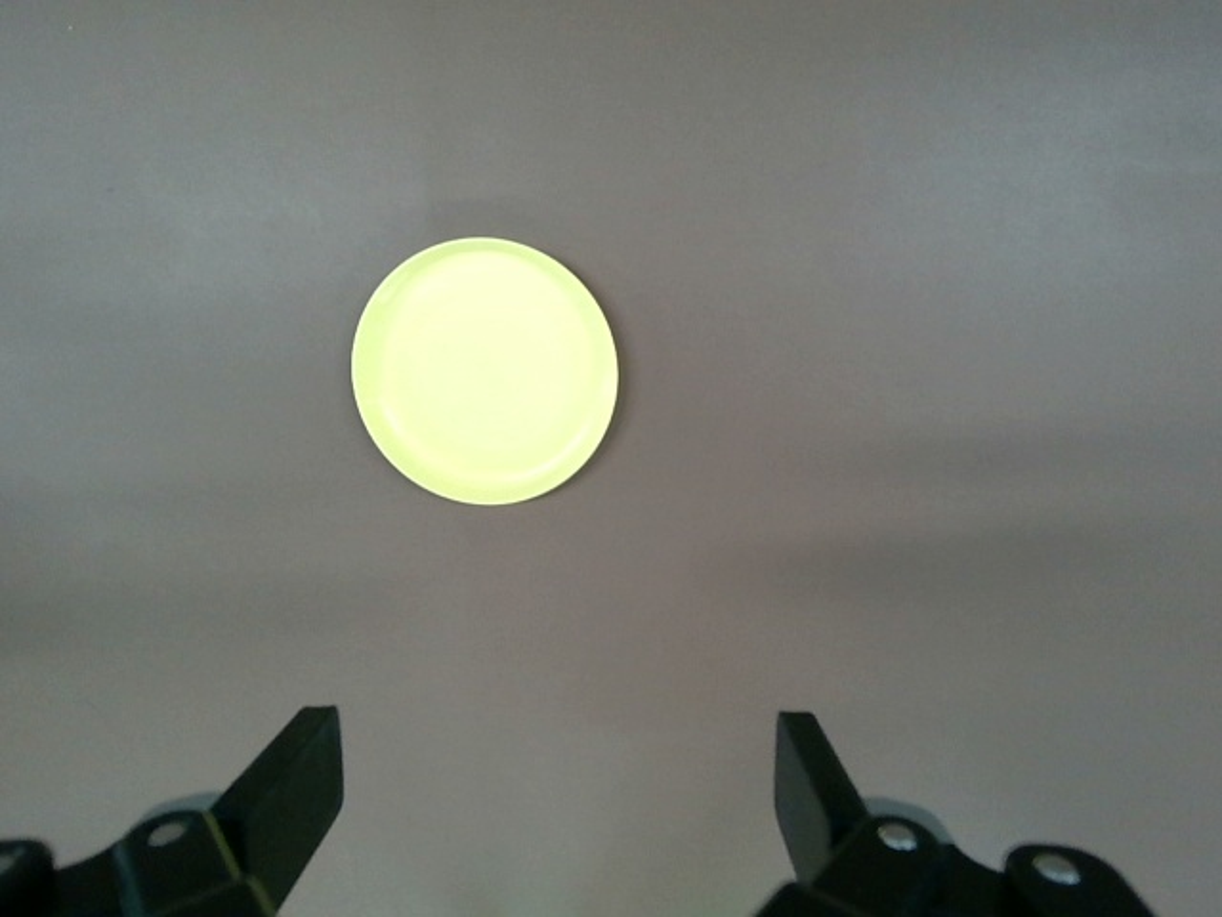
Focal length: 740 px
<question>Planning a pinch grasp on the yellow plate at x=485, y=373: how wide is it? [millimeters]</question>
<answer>approx. 185 mm</answer>
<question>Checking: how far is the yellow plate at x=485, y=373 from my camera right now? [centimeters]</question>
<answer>approx. 52.2 cm</answer>
